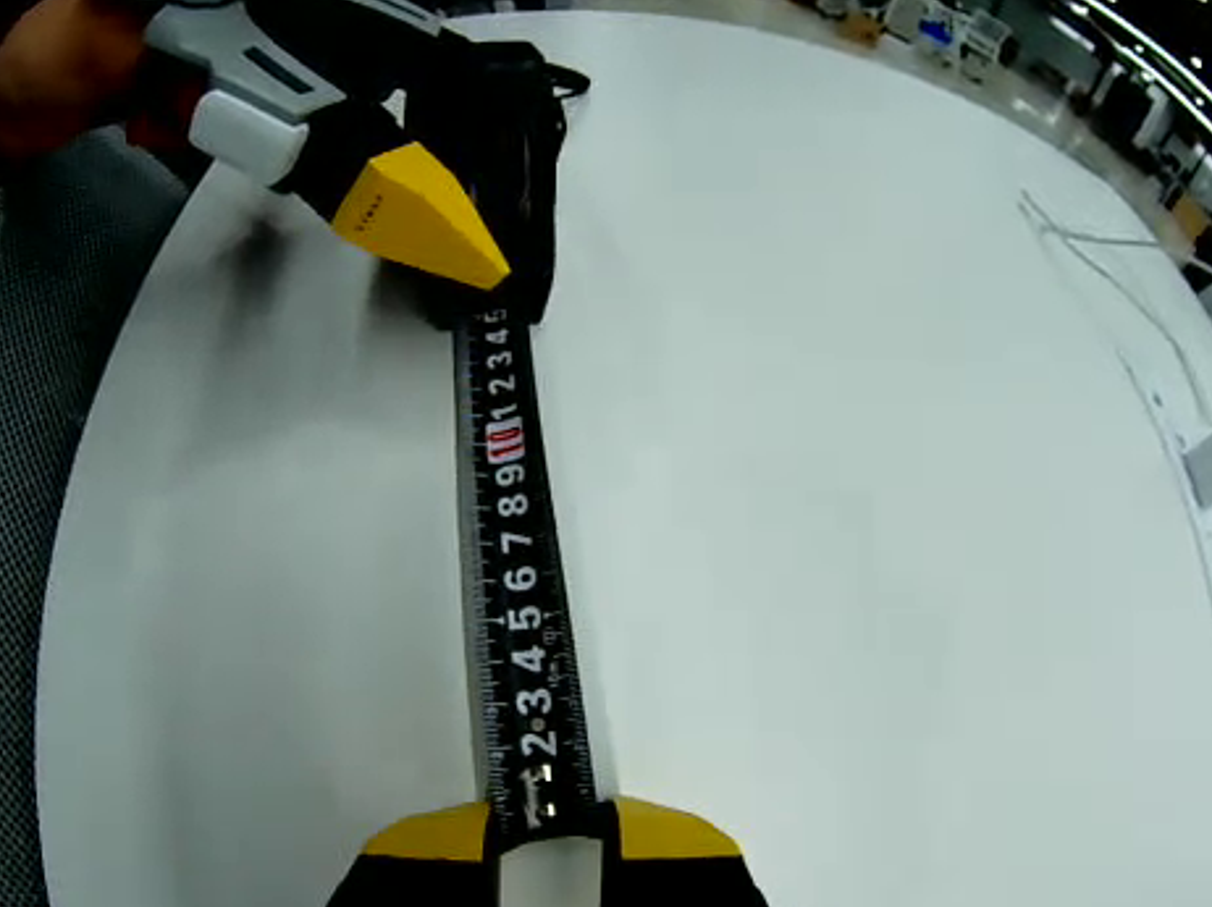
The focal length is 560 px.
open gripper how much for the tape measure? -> 22 mm
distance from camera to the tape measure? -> 117 mm
